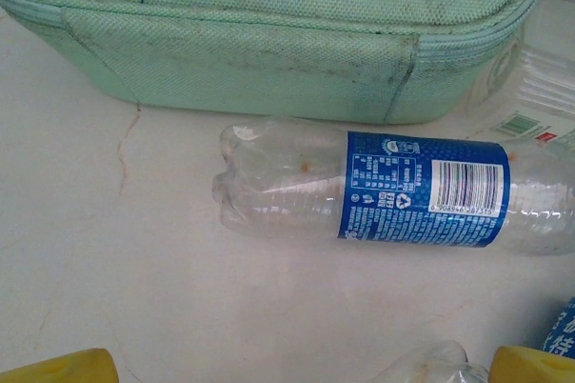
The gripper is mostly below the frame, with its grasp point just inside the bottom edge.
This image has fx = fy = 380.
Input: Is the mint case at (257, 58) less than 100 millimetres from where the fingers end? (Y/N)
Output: N
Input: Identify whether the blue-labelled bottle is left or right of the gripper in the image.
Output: Right
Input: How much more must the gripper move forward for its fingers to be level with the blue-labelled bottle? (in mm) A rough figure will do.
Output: 94 millimetres
